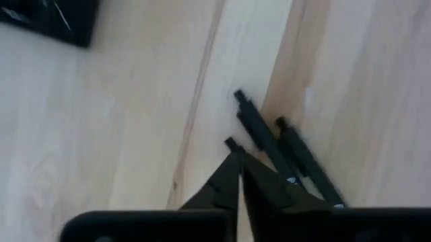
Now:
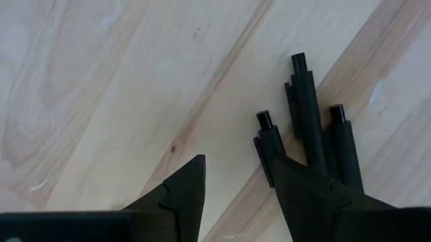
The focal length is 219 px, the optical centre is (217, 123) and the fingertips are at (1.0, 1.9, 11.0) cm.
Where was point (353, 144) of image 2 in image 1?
[303, 144]
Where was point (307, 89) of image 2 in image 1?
[252, 114]
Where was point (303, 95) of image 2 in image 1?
[250, 117]
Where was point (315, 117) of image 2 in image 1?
[266, 132]
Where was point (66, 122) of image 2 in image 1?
[97, 179]
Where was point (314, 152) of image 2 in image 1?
[275, 158]
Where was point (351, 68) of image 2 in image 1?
[282, 85]
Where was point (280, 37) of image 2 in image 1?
[223, 82]
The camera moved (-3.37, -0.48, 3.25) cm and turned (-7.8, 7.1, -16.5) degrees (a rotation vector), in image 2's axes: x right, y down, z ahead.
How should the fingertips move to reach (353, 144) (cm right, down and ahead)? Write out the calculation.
Match in image 1: (303, 144)
Lens distortion: small
Without the rotation = (303, 144) rotated by (7.8, -7.1, 16.5) degrees = (268, 133)
Disparity in x = 268 - 353 = -85 px
Pixels from centre = 268 - 217 = 51 px
Depth = (focal length * move right - pixels from centre * move ahead) / disparity = (219 * (-3.37) - 51 * 3.25) / (-85) = (-738.03 - 165.75) / (-85) = -903.78 / (-85) = 10.6 cm
Right of the camera = (x - centre x) * depth / focal length = (353 - 217) * 10.6 / 219 = 6.6 cm
Down from the camera = (y - centre y) * depth / focal length = (144 - 123) * 10.6 / 219 = 1.0 cm
From the fingertips = (right, down, depth) - fingertips = (6.6, 1.0, 10.6) - (1.0, 1.9, 11.0) = (5.6, -0.9, -0.4) cm
Is that point where the fingertips would close? no
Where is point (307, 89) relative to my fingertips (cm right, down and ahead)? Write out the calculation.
Match in image 1: (252, 114)
Lens distortion: small
Without the rotation = (252, 114) rotated by (7.8, -7.1, 16.5) degrees = (231, 91)
Disparity in x = 231 - 307 = -76 px
Pixels from centre = 231 - 217 = 14 px
Depth = (focal length * move right - pixels from centre * move ahead) / disparity = (219 * (-3.37) - 14 * 3.25) / (-76) = (-738.03 - 45.5) / (-76) = -783.53 / (-76) = 10.3 cm
Right of the camera = (x - centre x) * depth / focal length = (307 - 217) * 10.3 / 219 = 4.2 cm
Down from the camera = (y - centre y) * depth / focal length = (89 - 123) * 10.3 / 219 = -1.6 cm
From the fingertips = (right, down, depth) - fingertips = (4.2, -1.6, 10.3) - (1.0, 1.9, 11.0) = (3.2, -3.5, -0.7) cm
Is that point where the fingertips would close? no
